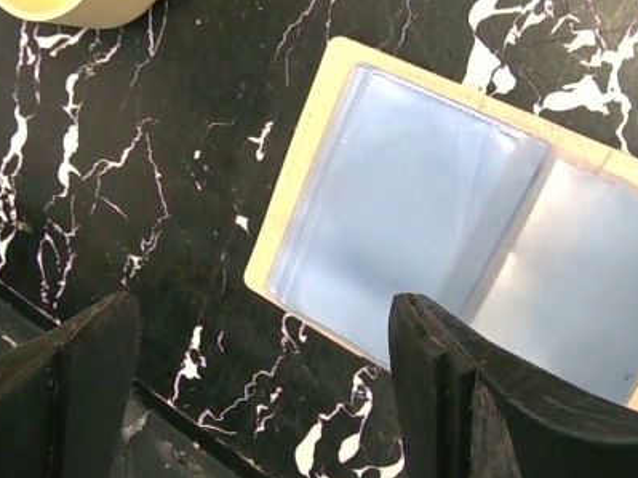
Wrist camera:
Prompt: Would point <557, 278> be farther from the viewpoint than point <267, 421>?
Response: no

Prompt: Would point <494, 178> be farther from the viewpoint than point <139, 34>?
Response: no

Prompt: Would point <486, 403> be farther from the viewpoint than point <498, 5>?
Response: no

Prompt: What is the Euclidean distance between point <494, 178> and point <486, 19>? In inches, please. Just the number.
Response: 2.0

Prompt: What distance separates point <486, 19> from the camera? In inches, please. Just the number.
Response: 8.0

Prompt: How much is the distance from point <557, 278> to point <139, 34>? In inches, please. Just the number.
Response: 7.4

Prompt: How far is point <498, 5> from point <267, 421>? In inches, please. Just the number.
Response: 7.2

